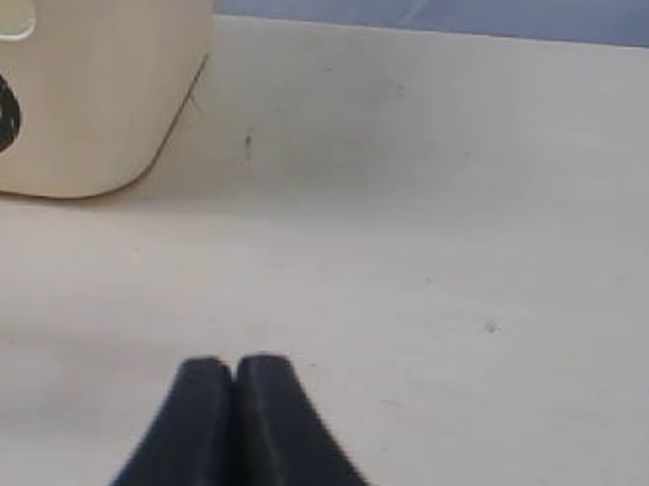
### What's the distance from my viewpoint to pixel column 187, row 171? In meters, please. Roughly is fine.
0.51

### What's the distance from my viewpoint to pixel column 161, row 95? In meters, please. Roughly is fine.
0.48

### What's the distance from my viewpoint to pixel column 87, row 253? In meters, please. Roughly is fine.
0.45

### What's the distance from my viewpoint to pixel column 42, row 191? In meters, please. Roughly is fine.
0.47

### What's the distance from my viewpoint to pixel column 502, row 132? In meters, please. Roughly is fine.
0.57

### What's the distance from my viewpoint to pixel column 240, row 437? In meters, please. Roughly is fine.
0.10

